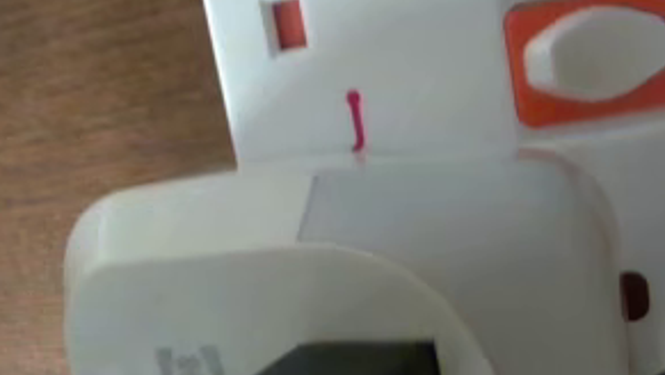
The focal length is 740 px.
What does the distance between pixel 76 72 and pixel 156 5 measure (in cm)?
2.4

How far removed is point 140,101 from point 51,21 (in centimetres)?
2.7

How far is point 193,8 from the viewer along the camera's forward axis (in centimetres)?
13.8

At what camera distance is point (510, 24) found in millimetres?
93

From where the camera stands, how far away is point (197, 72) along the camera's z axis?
0.141 meters

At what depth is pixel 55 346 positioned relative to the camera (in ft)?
0.548

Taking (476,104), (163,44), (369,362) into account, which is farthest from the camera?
(163,44)

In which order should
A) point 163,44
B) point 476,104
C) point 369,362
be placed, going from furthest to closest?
point 163,44 > point 476,104 > point 369,362

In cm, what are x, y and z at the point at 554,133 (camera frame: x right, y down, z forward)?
(2.8, -0.7, 9.5)

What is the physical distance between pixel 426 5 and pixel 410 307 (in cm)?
4.4

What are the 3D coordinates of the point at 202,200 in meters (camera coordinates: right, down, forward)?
(-0.015, 0.001, 0.083)

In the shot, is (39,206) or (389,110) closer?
(389,110)

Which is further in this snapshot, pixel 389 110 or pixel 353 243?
pixel 389 110

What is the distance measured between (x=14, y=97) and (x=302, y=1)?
8.4cm

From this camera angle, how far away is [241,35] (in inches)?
4.24

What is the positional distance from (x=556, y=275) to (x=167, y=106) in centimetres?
9.5

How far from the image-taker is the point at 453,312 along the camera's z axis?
0.226 feet

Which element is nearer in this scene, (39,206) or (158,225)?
(158,225)

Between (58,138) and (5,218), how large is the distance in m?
0.025

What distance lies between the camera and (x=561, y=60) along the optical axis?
92mm

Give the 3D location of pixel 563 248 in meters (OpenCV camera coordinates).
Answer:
(0.021, 0.006, 0.070)

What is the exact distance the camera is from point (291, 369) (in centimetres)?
6.8

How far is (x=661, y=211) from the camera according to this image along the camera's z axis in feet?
0.311
